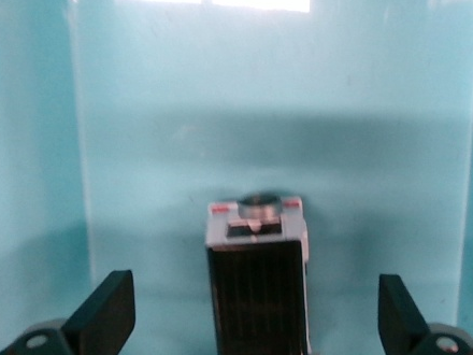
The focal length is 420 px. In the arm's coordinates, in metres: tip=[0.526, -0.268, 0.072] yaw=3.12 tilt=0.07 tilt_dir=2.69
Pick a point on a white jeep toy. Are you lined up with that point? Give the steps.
White jeep toy: at (259, 298)
Going straight down, the gripper lands at: (259, 260)
Gap right in the picture ≈ -0.001 m
Gap up in the picture ≈ -0.018 m
Picture right, in the arm's axes = (cos(yaw), sin(yaw)) = (cos(3.12), sin(3.12)) = (-1.000, 0.022)
Picture up, in the arm's axes = (-sin(yaw), cos(yaw)) = (-0.022, -1.000)
Move = gap right · picture right + gap up · picture up = -0.001 · (-1.000, 0.022) + (-0.018) · (-0.022, -1.000) = (0.001, 0.018) m
New position = tip + move = (0.526, -0.268) + (0.001, 0.018) = (0.527, -0.250) m
Distance to move = √(0.001² + 0.018²) = 0.018 m
Lined up (within 0.02 m)? 0.018 < 0.02, so yes
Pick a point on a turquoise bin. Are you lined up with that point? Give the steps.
Turquoise bin: at (5, 88)
Going straight down, the gripper lands at: (259, 260)
Gap right in the picture ≈ -0.101 m
Gap up in the picture ≈ 0.078 m
Picture right, in the arm's axes = (cos(yaw), sin(yaw)) = (cos(3.12), sin(3.12)) = (-1.000, 0.022)
Picture up, in the arm's axes = (-sin(yaw), cos(yaw)) = (-0.022, -1.000)
Move = gap right · picture right + gap up · picture up = -0.101 · (-1.000, 0.022) + 0.078 · (-0.022, -1.000) = (0.099, -0.080) m
New position = tip + move = (0.526, -0.268) + (0.099, -0.080) = (0.625, -0.348) m
Distance to move = √(0.099² + (-0.080)²) = 0.127 m
Lined up (within 0.02 m)? 0.127 ≥ 0.02, so no
